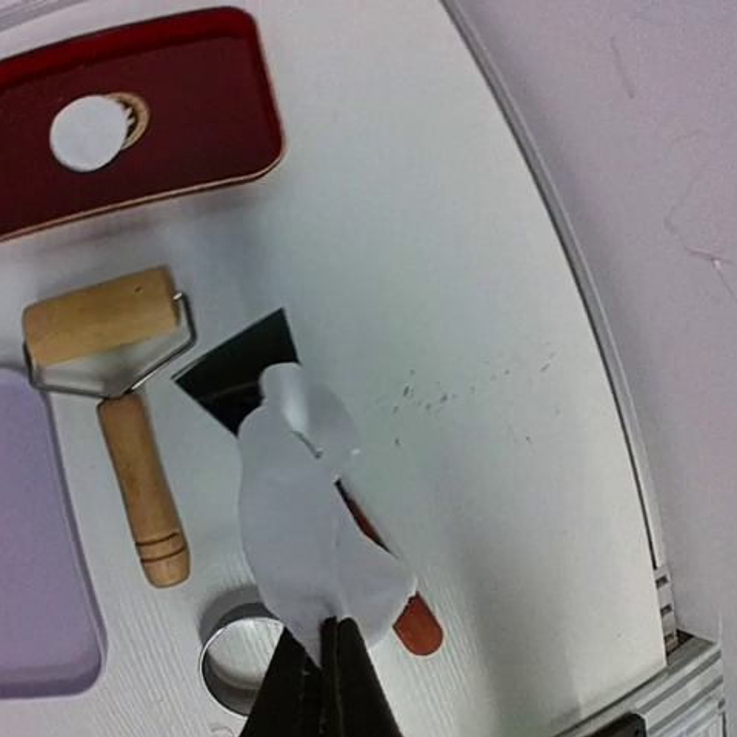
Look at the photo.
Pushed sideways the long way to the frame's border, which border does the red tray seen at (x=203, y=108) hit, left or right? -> Right
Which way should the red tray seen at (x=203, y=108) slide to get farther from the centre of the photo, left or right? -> Left
